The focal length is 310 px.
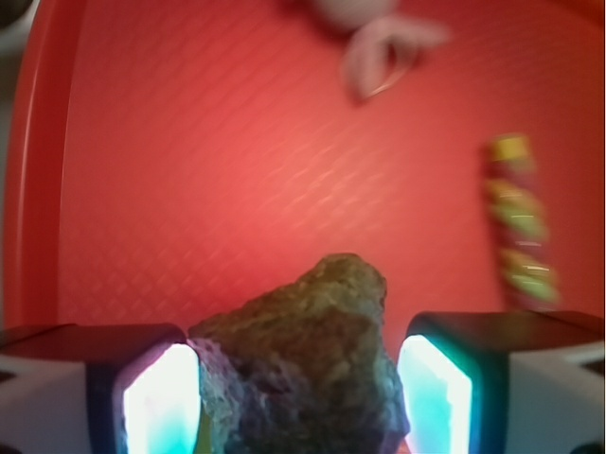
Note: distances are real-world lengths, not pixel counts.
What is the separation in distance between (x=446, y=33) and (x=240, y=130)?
11.5cm

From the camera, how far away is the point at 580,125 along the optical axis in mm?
154

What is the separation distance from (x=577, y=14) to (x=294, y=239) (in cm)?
21.7

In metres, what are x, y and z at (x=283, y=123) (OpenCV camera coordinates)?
(-0.002, -0.050, 0.144)

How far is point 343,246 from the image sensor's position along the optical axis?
0.479 feet

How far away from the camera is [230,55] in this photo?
14.3 cm

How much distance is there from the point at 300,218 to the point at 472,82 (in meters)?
0.111

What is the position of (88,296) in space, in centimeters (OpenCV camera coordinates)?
(-9.3, 3.0, 14.0)

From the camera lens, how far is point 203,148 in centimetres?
14.3

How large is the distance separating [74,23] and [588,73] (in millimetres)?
276

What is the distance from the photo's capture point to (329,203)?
0.478 feet

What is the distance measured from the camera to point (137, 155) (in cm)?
14.1

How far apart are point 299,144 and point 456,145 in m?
0.077

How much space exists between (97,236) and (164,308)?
0.046m

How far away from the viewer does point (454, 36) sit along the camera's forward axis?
0.489ft

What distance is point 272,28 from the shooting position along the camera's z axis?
0.471ft

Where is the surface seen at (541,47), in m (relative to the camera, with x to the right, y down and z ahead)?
(0.138, -0.100, 0.153)

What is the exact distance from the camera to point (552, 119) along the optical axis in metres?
0.153
